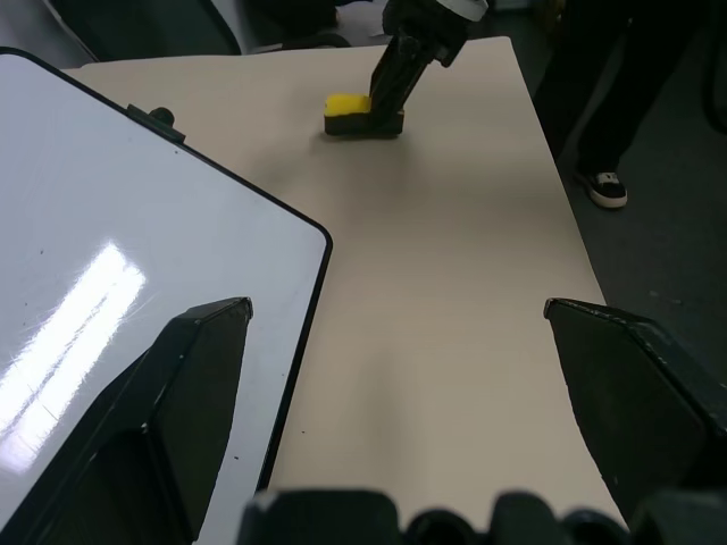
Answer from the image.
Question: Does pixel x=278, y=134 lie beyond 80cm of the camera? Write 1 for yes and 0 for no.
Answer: 0

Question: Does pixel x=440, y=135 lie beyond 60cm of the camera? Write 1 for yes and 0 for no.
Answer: 0

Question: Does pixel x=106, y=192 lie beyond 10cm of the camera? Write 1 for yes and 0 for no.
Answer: 1

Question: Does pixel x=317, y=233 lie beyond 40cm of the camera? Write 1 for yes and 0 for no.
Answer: 0

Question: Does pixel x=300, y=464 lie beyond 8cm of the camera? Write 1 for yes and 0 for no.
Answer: 1

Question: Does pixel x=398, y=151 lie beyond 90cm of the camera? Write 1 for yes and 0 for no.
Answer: 0

